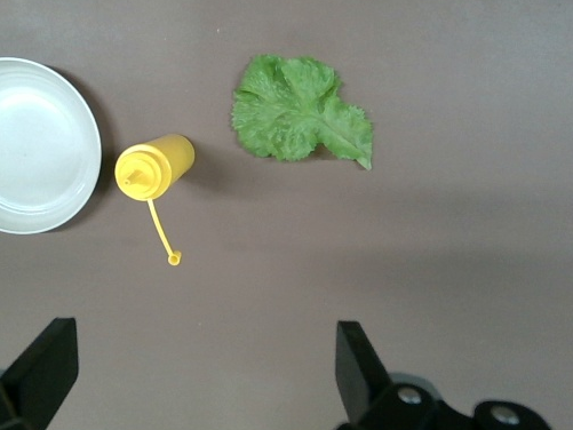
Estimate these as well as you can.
[request] Quick one: tapping the green lettuce leaf to move it farther from the yellow squeeze bottle seen at (149, 167). right or left side, as seen in the image?
[reply] Left.
[request] If I exchange the positions of the yellow squeeze bottle seen at (149, 167) and the green lettuce leaf, which way does the yellow squeeze bottle seen at (149, 167) travel in this photo, right or left?
[reply] Right.
